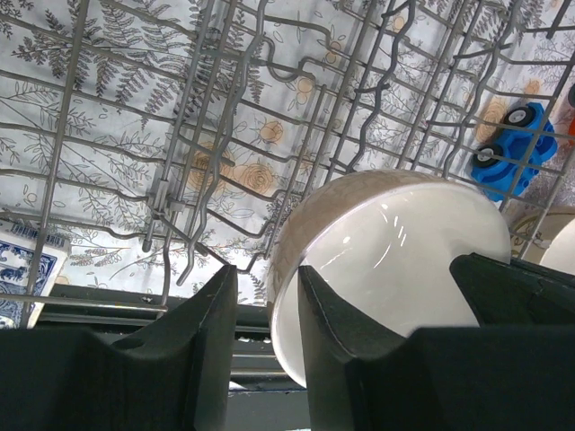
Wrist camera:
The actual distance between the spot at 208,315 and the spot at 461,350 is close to 6.7 cm.
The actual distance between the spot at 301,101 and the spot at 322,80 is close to 2.4 cm.
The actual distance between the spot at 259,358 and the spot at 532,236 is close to 29.2 cm.
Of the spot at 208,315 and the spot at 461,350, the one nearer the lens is the spot at 461,350.
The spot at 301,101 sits 30.5 cm from the camera.
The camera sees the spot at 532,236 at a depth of 37.9 cm.
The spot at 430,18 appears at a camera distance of 32.5 cm.
